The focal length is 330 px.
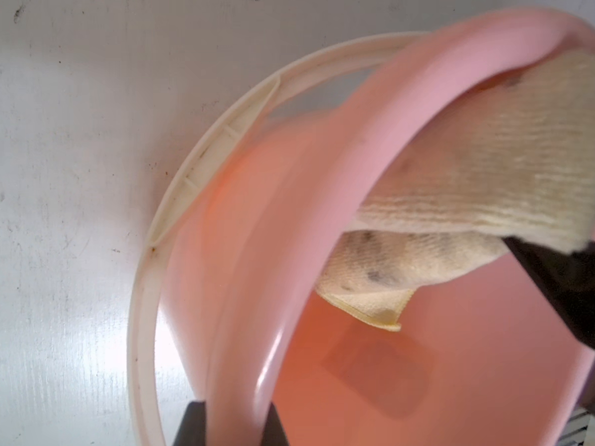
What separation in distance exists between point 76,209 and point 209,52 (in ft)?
0.480

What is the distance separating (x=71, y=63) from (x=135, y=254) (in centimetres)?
13.0

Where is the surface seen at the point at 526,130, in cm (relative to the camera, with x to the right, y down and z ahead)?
(5.2, -2.0, 9.0)

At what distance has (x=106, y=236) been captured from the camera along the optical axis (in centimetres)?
22.3

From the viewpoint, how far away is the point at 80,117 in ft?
0.667

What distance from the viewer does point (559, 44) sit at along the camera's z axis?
0.305 feet

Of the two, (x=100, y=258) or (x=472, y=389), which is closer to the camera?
(x=472, y=389)

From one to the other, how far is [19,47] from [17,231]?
11.0 centimetres

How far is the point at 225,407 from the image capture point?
7.0cm

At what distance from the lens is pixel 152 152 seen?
0.762 feet

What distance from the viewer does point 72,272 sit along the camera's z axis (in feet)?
0.699

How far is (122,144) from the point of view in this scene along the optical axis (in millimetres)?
220

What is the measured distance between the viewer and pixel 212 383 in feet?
0.237

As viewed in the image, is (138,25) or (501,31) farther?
(138,25)

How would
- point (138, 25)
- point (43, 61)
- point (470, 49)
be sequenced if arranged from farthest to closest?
point (138, 25), point (43, 61), point (470, 49)

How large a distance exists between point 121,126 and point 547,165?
0.228m

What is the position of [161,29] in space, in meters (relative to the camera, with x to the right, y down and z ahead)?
(-0.097, -0.129, 0.225)

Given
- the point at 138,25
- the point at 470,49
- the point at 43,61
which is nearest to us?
the point at 470,49

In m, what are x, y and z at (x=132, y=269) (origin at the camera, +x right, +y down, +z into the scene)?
(-0.127, 0.034, 0.236)

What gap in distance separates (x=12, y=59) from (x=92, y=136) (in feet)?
0.201

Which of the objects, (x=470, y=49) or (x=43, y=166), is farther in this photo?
(x=43, y=166)

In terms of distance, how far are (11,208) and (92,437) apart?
0.180 meters

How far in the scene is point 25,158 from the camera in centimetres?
18.9
